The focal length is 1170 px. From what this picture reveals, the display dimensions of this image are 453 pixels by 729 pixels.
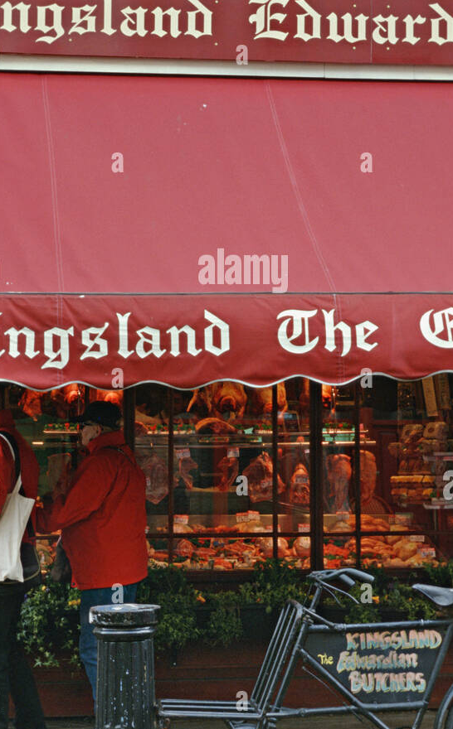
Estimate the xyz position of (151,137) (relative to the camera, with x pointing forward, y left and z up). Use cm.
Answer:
(685, 44, 134)

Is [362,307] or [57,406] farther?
[57,406]

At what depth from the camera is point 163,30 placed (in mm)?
7167

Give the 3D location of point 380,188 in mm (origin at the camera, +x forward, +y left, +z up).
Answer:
(6753, -893, 1023)

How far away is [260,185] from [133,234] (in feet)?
2.64

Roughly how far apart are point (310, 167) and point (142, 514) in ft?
7.30

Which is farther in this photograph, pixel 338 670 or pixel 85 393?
pixel 85 393

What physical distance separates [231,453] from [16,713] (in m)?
2.32

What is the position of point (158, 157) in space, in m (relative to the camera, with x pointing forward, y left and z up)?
(6.76, 0.39, 1.20)

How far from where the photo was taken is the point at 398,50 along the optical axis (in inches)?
287

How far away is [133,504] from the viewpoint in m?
6.68

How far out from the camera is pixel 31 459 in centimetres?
652

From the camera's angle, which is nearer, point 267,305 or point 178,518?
point 267,305

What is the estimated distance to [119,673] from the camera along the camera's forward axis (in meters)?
5.12

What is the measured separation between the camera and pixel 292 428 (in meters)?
8.20

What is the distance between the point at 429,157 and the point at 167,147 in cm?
156

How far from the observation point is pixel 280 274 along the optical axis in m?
6.30

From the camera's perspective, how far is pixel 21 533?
6.33 metres

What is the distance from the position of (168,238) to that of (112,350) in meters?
0.95

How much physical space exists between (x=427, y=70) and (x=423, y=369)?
7.73ft

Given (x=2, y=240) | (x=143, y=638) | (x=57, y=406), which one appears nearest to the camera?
(x=143, y=638)

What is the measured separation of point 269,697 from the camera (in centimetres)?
541

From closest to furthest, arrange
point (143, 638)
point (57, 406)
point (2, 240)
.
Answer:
point (143, 638)
point (2, 240)
point (57, 406)
